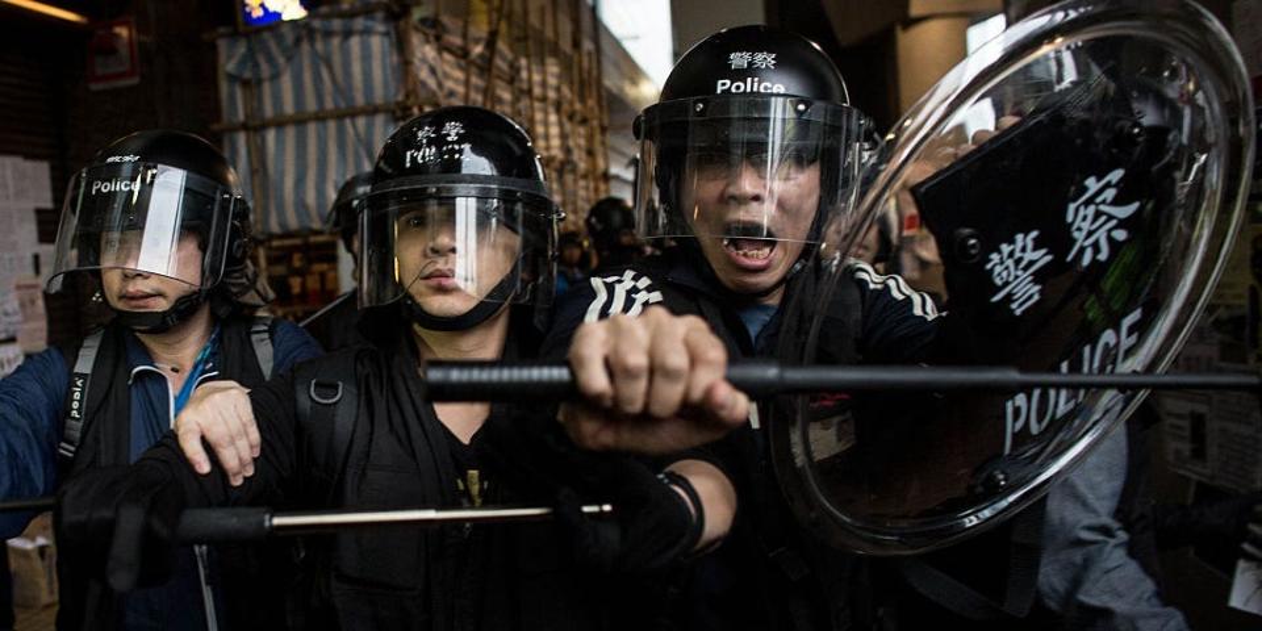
How far from the camera would you say the black glove at (634,519) is? Measure in cm.
Roughly 94.2 cm from the viewpoint.
Report the depth value at the riot helmet at (749,155). Measure in cm.
Looks like 131.1 cm.
how far apart the black glove at (634,519) and the riot helmet at (749,155)
Measure in cm.
The distance is about 54.8 cm.
Tell me which of the spot at (469,380) and the spot at (1212,69) sits nearer to the lens.
The spot at (469,380) is in front.
The spot at (175,183) is how far from the camera? Measure in cm.
About 157.5 cm from the camera.
Depth of the spot at (147,533) from the viewer? Measure in cm.
The depth is 90.3 cm.
